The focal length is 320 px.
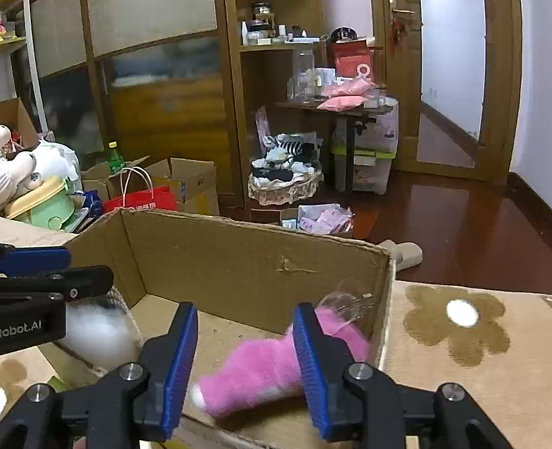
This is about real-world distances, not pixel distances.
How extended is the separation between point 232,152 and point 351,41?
2.580 feet

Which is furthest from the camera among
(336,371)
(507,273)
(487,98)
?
(487,98)

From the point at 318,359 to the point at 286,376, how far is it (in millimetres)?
111

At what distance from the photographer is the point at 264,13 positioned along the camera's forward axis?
1.120 meters

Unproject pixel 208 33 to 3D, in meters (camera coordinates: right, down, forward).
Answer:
(-0.240, -0.730, 1.037)

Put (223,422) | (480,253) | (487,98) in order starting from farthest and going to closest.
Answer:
(487,98) → (480,253) → (223,422)

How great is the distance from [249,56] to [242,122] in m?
0.272

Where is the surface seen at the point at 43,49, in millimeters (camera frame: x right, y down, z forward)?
(-1201, -950, 1160)

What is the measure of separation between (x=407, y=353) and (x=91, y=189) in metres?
1.109

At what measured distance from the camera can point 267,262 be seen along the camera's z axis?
23.9 cm

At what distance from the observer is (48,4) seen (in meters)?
1.021

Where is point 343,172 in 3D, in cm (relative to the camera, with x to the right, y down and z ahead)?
(31.7, -23.9, 144.4)

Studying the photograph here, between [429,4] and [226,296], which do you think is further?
[429,4]

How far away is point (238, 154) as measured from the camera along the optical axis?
1.259 metres

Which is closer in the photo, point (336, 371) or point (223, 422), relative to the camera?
point (336, 371)

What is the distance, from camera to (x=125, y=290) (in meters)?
0.290

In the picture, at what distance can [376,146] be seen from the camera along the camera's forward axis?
1.327 meters

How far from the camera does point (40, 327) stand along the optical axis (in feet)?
0.303

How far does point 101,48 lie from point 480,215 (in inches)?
76.90

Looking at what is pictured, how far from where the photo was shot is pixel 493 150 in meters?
1.538

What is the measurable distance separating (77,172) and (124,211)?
0.926 meters

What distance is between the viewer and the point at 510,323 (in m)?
0.244

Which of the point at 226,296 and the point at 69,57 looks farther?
the point at 69,57
